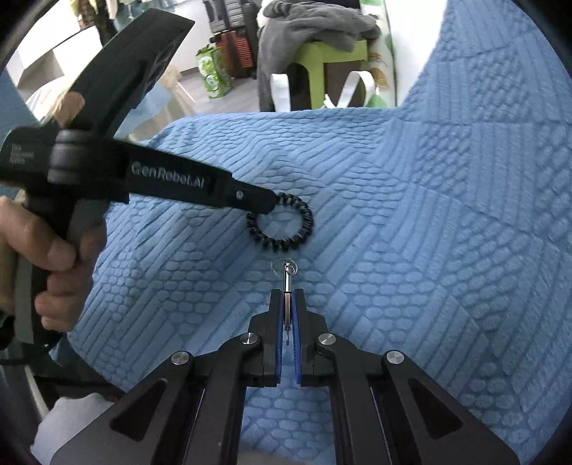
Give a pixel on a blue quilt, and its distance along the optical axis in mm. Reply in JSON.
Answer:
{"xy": [428, 222], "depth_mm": 144}

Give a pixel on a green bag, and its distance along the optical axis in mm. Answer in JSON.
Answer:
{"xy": [211, 71], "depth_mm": 1015}

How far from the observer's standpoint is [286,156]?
215 mm

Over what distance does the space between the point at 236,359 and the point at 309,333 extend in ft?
0.107

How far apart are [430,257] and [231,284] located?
0.495 ft

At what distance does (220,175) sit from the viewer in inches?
3.89

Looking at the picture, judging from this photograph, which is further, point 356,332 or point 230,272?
point 230,272

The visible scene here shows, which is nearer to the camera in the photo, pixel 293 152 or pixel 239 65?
pixel 293 152

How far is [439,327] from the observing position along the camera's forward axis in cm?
11.2

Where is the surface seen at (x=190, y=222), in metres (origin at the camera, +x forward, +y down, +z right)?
(0.188, -0.014, -0.086)

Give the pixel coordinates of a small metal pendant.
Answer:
(287,285)

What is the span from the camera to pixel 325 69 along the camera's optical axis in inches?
18.04

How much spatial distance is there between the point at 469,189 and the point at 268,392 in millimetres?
192

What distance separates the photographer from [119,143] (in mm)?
56

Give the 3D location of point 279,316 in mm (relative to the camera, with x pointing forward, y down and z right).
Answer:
(97, 36, -2)

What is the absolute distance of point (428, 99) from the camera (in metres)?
0.141

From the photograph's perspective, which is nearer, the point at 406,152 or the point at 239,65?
the point at 406,152

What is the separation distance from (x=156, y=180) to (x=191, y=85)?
6.828 ft

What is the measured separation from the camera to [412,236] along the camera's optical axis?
15.4cm

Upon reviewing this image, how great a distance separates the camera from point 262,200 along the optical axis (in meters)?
0.151
